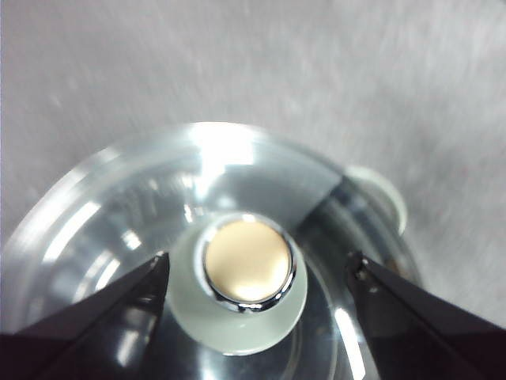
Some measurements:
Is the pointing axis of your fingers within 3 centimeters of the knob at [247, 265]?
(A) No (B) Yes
(B)
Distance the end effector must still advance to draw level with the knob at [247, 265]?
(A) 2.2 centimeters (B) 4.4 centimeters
(A)
